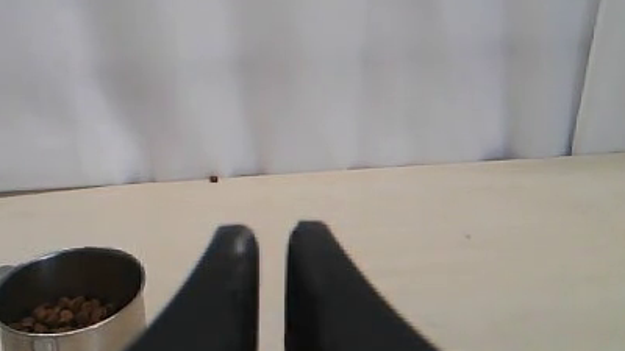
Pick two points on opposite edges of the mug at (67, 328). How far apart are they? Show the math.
Physical span ~ 7.3 cm
Edge pixels: (2, 346), (142, 309)
Span in the image = sqrt((142 - 2)**2 + (346 - 309)**2) = 145 px
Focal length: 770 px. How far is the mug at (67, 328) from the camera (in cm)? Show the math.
Depth = focal length * physical span / span in the image = 770 * 7.3 / 145 = 38.8 cm
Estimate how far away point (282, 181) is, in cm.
71.7
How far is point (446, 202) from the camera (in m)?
0.667
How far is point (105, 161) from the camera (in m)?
0.715
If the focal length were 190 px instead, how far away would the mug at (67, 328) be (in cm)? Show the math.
Depth = focal length * physical span / span in the image = 190 * 7.3 / 145 = 9.6 cm
